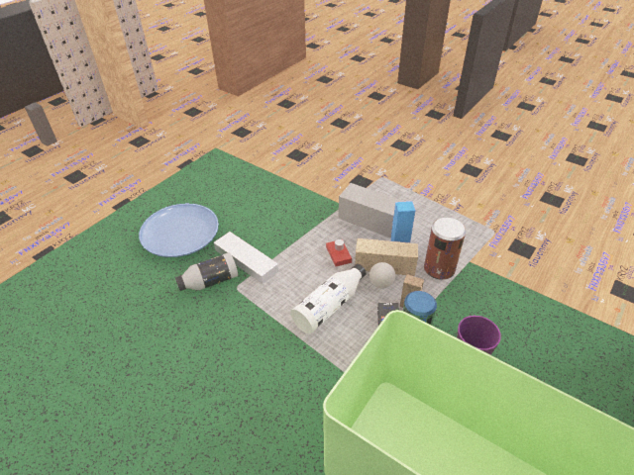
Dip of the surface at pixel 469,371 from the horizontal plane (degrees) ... 90
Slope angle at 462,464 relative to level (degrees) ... 0
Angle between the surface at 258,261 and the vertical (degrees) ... 90
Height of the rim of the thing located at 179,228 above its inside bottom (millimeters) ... 18
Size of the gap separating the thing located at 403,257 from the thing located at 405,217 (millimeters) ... 25
